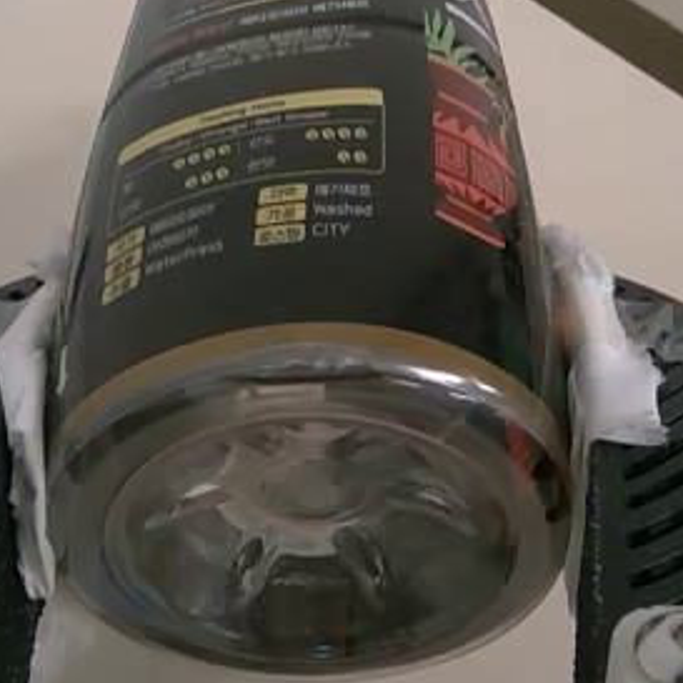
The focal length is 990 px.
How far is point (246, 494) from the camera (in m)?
0.102
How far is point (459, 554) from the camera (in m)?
0.107
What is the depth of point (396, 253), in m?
0.099
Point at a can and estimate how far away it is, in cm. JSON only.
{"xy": [311, 461], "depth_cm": 9.8}
